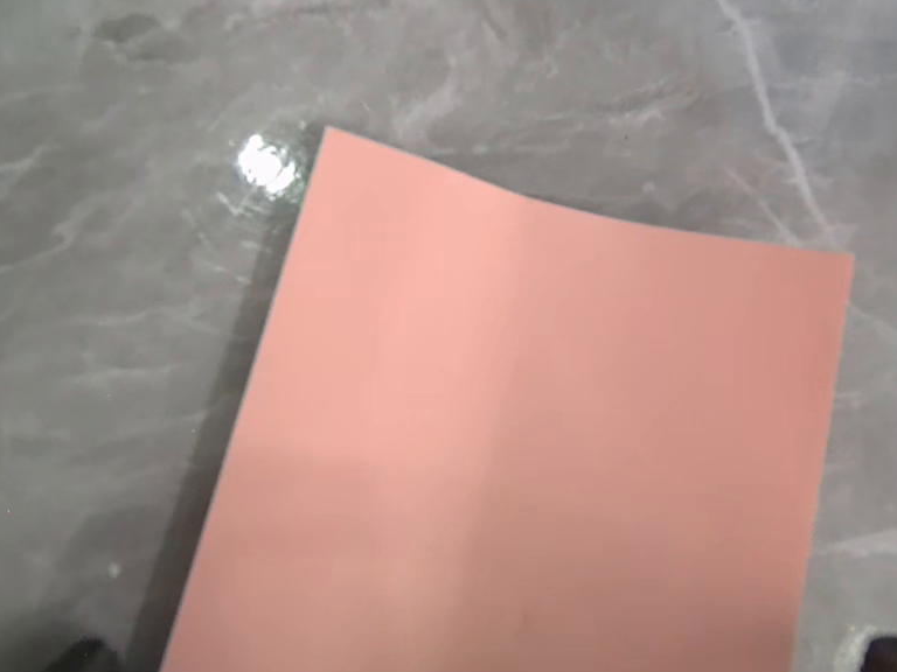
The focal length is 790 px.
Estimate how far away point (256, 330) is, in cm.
11.0
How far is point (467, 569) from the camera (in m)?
0.11
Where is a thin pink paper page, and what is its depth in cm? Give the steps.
Pixel: (491, 613)
Opposite edges: (233, 431), (799, 597)
Apparent size = sqrt((799 - 233)^2 + (597 - 431)^2) = 590 px
True size: about 8.0 cm
Distance = focal length * true size / apparent size = 790 * 8.0 / 590 = 10.7 cm
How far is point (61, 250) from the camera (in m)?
0.10
